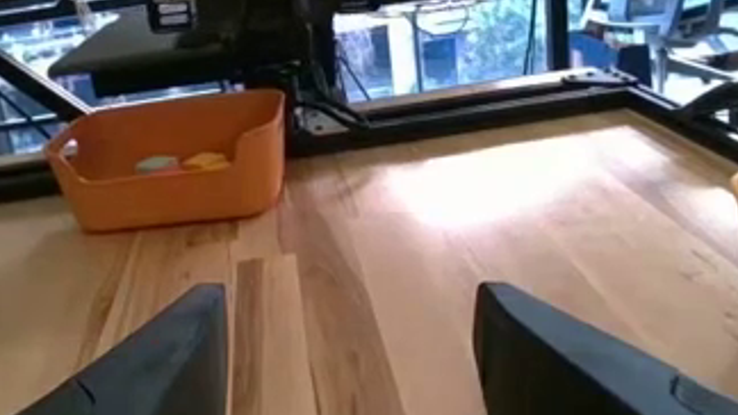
> Find the distance between the surface at (x=263, y=281) and the camera. (Unit: mm)
The camera is 517mm from the surface at (x=263, y=281).
> Is the surface at (x=42, y=391) more remote from the camera than the surface at (x=379, y=46)?
no
> I'm trying to tell which is farther from the camera, the surface at (x=714, y=359) or the surface at (x=251, y=215).
The surface at (x=251, y=215) is deeper.
> How far away from the viewer does the surface at (x=185, y=356) sit (mm)?
It's 79mm away.
> From where this photo was taken, how far away is the surface at (x=440, y=94) (mm)?
Estimated at 850mm.
> How much distance lies between the surface at (x=379, y=46) and the surface at (x=185, y=356), point to point (mm)?
Just about 3476mm.
